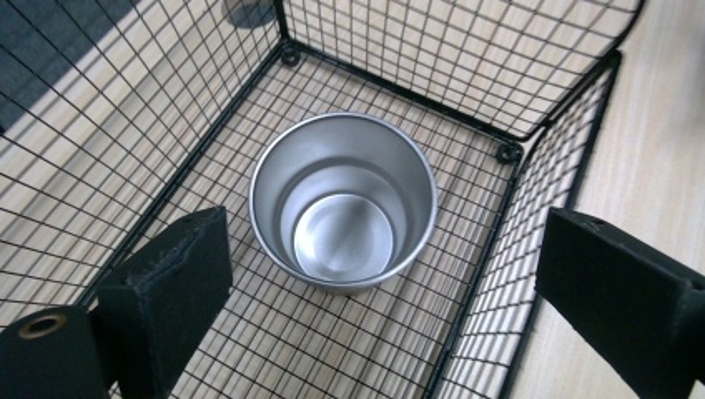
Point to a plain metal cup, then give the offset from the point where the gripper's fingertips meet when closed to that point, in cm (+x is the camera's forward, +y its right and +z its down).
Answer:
(343,203), offset (13.0, -1.6, -0.3)

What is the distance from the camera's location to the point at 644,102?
0.281 m

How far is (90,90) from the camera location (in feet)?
0.895

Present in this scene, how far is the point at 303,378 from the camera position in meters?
0.208

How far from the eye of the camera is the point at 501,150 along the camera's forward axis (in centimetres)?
25.2

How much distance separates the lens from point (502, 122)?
10.70 inches

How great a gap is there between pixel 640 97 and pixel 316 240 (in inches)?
10.93

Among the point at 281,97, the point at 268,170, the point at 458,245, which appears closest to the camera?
the point at 268,170

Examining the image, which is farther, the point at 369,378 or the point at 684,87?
the point at 684,87

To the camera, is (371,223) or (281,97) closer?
(371,223)

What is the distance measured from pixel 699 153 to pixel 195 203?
1.200 ft

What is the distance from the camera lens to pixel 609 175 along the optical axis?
25.8cm

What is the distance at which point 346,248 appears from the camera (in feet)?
0.767

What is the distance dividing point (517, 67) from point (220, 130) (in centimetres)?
24.0

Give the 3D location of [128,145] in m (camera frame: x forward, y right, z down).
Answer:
(0.257, -0.159, -0.038)

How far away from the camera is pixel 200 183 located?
0.249 metres

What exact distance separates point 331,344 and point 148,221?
0.143 meters

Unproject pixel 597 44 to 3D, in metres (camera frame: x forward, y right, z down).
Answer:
(0.301, 0.208, -0.131)
